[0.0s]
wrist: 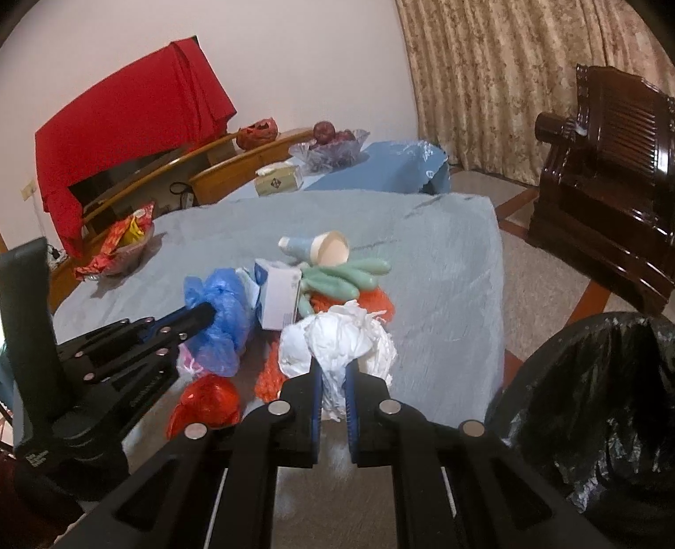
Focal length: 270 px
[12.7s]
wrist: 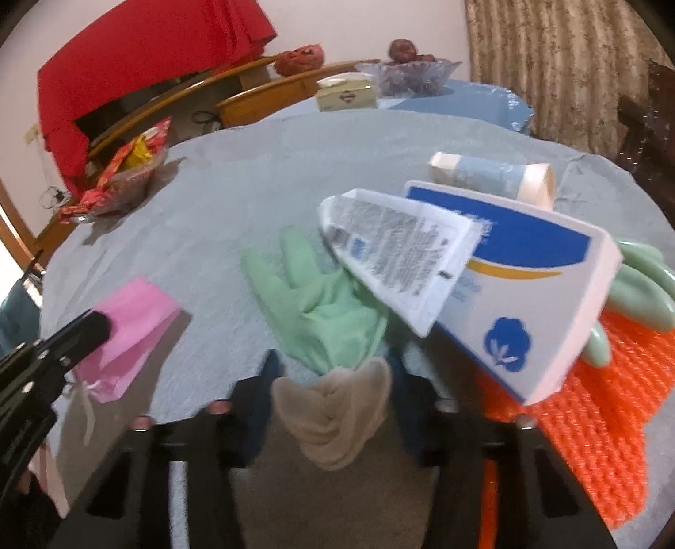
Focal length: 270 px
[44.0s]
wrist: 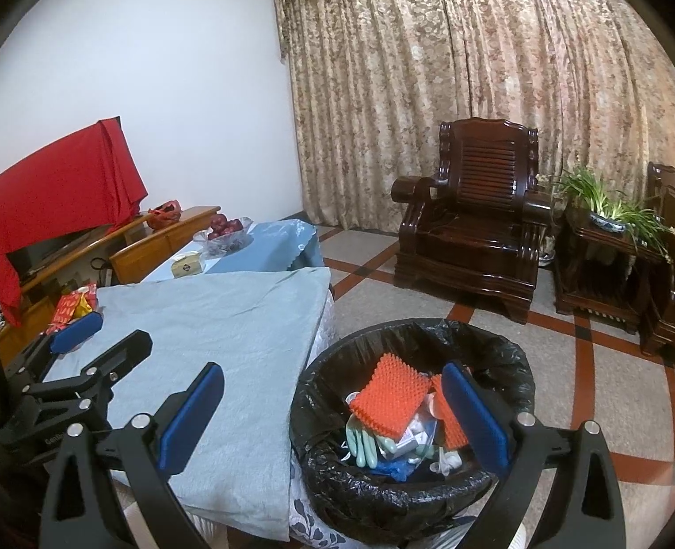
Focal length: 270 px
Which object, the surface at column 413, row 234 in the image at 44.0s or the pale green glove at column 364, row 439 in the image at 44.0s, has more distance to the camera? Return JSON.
{"value": "surface at column 413, row 234 in the image at 44.0s"}
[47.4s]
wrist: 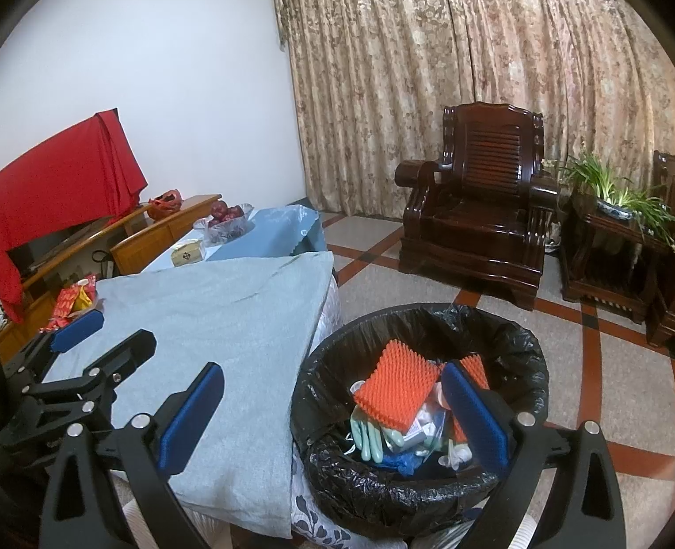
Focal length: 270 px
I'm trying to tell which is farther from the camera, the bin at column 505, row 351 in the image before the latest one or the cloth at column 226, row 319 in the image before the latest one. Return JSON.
{"value": "cloth"}
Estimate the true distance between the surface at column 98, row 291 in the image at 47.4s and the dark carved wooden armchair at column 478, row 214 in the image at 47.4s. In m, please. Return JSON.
{"value_m": 1.90}
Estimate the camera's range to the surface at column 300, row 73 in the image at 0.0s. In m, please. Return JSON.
{"value_m": 1.56}
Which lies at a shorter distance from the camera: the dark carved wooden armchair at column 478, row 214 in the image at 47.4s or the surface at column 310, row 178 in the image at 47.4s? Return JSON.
{"value": "dark carved wooden armchair at column 478, row 214 in the image at 47.4s"}
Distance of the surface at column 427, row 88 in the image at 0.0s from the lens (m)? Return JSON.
{"value_m": 1.95}
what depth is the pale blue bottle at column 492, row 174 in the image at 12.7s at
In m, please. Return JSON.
{"value_m": 0.14}
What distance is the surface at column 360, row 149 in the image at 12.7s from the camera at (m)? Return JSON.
{"value_m": 0.31}
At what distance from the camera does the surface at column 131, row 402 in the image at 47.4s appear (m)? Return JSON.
{"value_m": 0.36}
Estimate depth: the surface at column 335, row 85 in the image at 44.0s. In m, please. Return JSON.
{"value_m": 2.09}
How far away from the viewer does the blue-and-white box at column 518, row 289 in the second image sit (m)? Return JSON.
{"value_m": 0.07}
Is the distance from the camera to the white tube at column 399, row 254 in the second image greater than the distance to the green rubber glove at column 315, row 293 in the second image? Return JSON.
{"value": false}
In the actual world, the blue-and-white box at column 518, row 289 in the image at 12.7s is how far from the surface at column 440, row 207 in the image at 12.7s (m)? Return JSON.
{"value_m": 0.05}
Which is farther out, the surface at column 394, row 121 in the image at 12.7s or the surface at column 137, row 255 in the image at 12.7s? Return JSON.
{"value": "surface at column 394, row 121 in the image at 12.7s"}
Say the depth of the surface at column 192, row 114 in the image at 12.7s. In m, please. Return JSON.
{"value_m": 1.16}
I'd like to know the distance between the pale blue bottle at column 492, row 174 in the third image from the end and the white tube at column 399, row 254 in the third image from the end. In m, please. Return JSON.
{"value_m": 0.09}
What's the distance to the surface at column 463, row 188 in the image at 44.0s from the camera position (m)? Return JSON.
{"value_m": 1.65}
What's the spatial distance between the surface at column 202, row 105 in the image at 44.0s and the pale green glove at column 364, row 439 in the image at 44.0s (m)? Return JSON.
{"value_m": 2.44}
